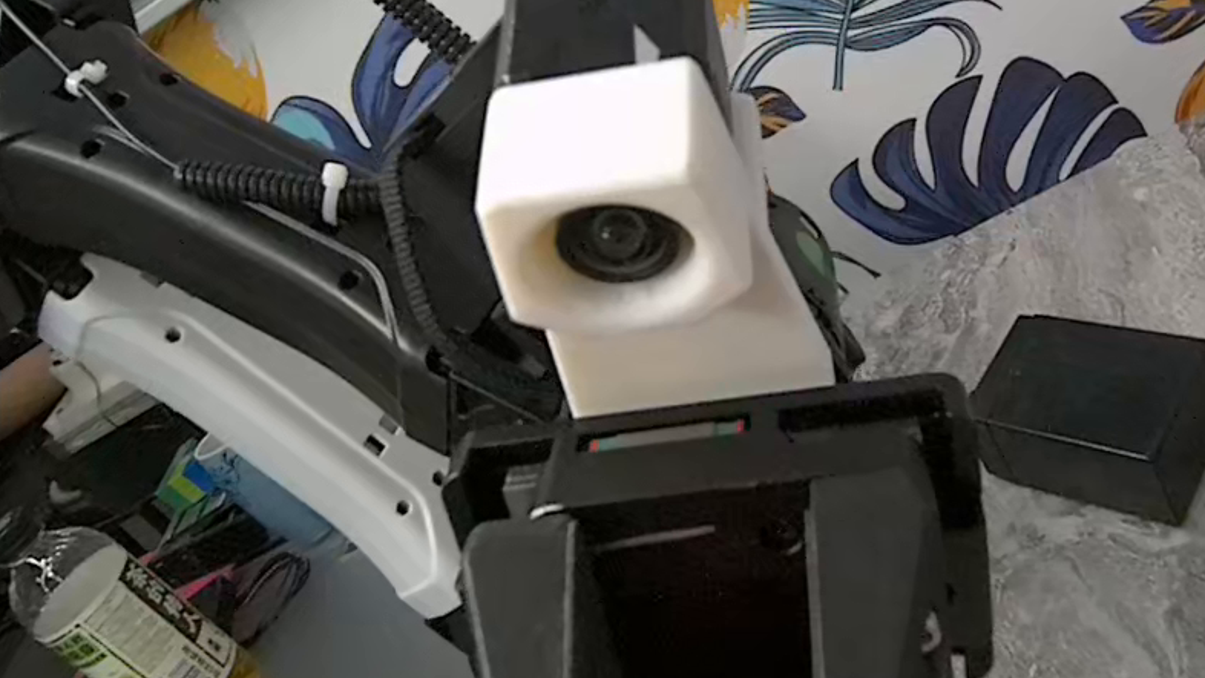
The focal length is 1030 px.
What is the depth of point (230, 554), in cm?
84.2
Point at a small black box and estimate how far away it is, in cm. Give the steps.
Pixel: (1106, 402)
Edge pixels: (1077, 499), (1122, 327)
Size in pixels = sqrt((1122 - 1077)^2 + (499 - 327)^2) = 178 px
Actual size ≈ 8.0 cm
Depth = focal length * actual size / size in pixels = 1030 * 8.0 / 178 = 46.3 cm
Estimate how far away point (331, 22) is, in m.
0.666
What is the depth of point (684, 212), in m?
0.140
